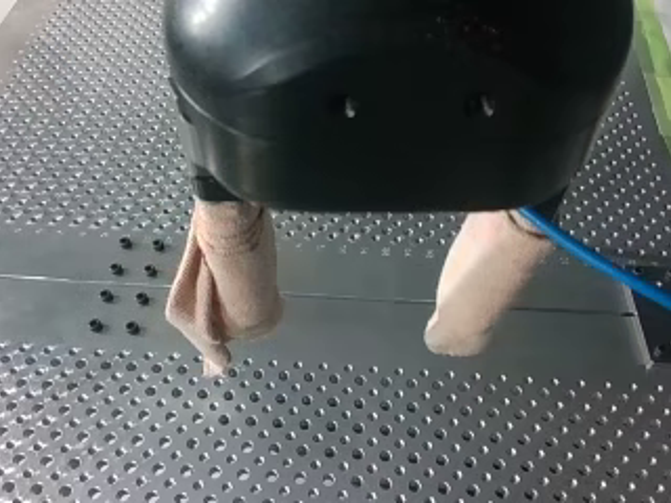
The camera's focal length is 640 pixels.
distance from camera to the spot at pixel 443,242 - 58.8 centimetres.
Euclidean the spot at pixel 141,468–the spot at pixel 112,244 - 21.9 centimetres.
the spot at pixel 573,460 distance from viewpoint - 45.6 centimetres.
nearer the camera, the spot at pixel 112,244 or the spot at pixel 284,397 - The spot at pixel 284,397.
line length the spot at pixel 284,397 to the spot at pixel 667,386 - 29.6 centimetres.
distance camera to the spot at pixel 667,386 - 49.4 centimetres.
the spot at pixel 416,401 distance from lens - 48.2 centimetres.
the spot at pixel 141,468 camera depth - 44.3 centimetres.
